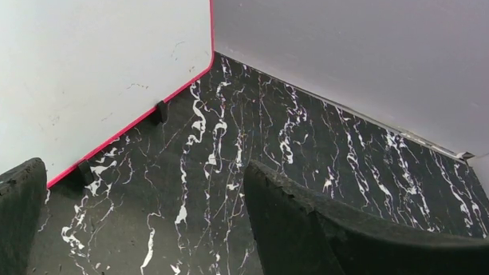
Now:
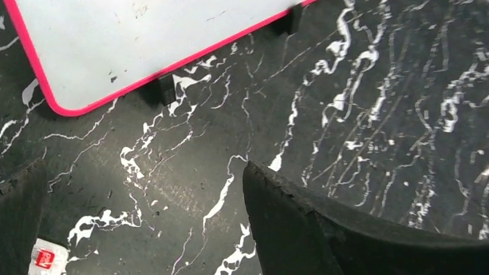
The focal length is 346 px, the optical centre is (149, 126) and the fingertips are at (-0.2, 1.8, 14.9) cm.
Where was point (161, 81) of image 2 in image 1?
[81, 167]
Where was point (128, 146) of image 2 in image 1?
[66, 226]
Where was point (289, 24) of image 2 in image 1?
[160, 116]
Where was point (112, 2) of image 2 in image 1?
[36, 116]
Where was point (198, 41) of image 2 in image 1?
[100, 136]
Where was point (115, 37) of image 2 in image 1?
[41, 140]
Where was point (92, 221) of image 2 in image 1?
out of view
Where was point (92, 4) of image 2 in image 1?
[23, 118]
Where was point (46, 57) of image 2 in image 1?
out of view
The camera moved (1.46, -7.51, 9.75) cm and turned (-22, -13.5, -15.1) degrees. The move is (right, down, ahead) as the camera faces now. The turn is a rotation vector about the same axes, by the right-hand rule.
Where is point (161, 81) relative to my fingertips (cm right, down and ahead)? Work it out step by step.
Match in image 1: (81, 167)
Lens distortion: small
Corrected for the turn = (81, 167) rotated by (22, 13.5, 15.1) degrees = (172, 24)
Parallax in y = 24 - 81 = -57 px
Pixels from centre = 24 - 126 = -102 px
Depth = (focal length * move down - pixels from centre * move ahead) / parallax = (346 * (-7.51) - (-102) * 9.75) / (-57) = (-2598.46 - (-994.5)) / (-57) = -1603.96 / (-57) = 28.1 cm
Right of the camera = (x - centre x) * depth / focal length = (161 - 149) * 28.1 / 346 = 1.0 cm
Down from the camera = (y - centre y) * depth / focal length = (81 - 126) * 28.1 / 346 = -3.7 cm
From the fingertips = (right, down, depth) - fingertips = (1.0, -3.7, 28.1) - (-0.2, 1.8, 14.9) = (1.2, -5.5, 13.2) cm
If I closed now, would that point be between the fingertips? no
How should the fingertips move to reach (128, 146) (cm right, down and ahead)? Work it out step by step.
Match in image 1: (66, 226)
Lens distortion: small
Corrected for the turn = (66, 226) rotated by (22, 13.5, 15.1) degrees = (146, 77)
Parallax in y = 77 - 146 = -69 px
Pixels from centre = 77 - 126 = -49 px
Depth = (focal length * move down - pixels from centre * move ahead) / parallax = (346 * (-7.51) - (-49) * 9.75) / (-69) = (-2598.46 - (-477.75)) / (-69) = -2120.71 / (-69) = 30.7 cm
Right of the camera = (x - centre x) * depth / focal length = (128 - 149) * 30.7 / 346 = -1.9 cm
Down from the camera = (y - centre y) * depth / focal length = (146 - 126) * 30.7 / 346 = 1.8 cm
From the fingertips = (right, down, depth) - fingertips = (-1.9, 1.8, 30.7) - (-0.2, 1.8, 14.9) = (-1.7, 0.0, 15.8) cm
If I closed now, would that point be between the fingertips? no
